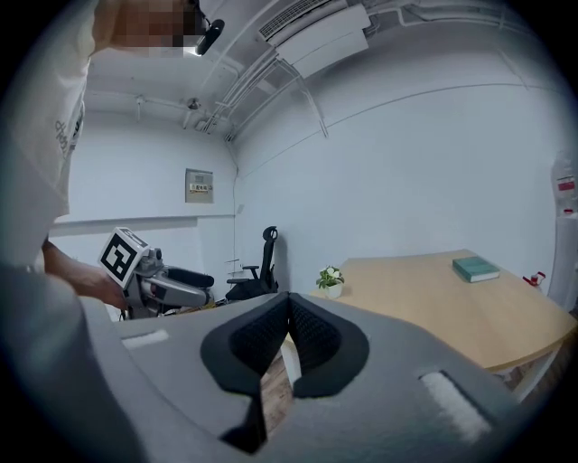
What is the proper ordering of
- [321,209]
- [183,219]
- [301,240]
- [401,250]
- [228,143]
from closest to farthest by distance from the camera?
[401,250] < [321,209] < [301,240] < [183,219] < [228,143]

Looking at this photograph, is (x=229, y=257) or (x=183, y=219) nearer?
(x=183, y=219)

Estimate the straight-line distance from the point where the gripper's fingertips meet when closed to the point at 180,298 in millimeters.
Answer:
161

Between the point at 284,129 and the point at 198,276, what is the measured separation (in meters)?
1.914

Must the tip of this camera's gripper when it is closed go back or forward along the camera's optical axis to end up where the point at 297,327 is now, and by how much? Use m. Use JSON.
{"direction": "back", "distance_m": 0.018}

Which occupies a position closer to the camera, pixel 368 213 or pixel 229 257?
pixel 368 213

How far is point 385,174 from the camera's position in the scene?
944mm

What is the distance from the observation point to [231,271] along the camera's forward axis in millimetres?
2125

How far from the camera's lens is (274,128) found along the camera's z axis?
1.680 metres

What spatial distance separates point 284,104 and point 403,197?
1875 mm

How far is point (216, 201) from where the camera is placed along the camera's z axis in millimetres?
2035

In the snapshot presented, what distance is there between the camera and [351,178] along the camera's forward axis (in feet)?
3.712

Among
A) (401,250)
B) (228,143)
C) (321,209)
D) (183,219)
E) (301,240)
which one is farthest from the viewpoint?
(228,143)

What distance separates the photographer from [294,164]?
1511 millimetres

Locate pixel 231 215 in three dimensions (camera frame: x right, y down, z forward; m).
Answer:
(-0.965, -0.214, 2.220)

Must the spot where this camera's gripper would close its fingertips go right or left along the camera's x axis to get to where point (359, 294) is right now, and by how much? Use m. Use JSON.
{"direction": "right", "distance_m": 0.316}

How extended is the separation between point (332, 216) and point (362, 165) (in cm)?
53.6

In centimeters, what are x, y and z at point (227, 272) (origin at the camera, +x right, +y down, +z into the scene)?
(-100.3, 72.3, 207.2)

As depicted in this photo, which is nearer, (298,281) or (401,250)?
(401,250)

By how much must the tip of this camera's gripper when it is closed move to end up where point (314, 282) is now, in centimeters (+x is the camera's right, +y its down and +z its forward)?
(29.6, 54.9, 134.2)

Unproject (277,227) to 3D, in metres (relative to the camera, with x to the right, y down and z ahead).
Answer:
(-0.140, -0.011, 1.747)

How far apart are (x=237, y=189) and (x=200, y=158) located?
818 millimetres

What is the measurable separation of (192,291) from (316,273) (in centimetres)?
140.0

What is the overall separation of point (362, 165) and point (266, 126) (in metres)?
1.553

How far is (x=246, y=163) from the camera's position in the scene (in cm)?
212.2

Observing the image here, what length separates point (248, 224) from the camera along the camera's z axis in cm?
214.5

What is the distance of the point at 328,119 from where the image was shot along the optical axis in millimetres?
1194
